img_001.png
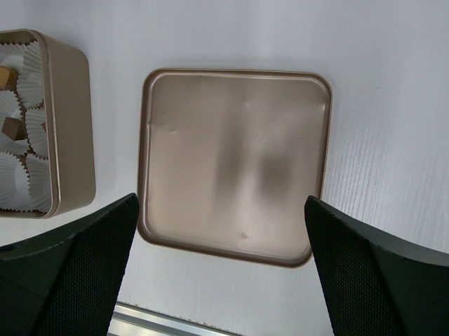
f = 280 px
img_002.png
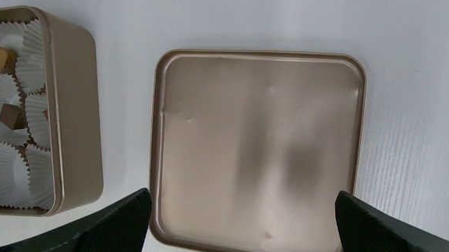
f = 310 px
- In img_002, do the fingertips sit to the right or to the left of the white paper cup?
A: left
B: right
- B
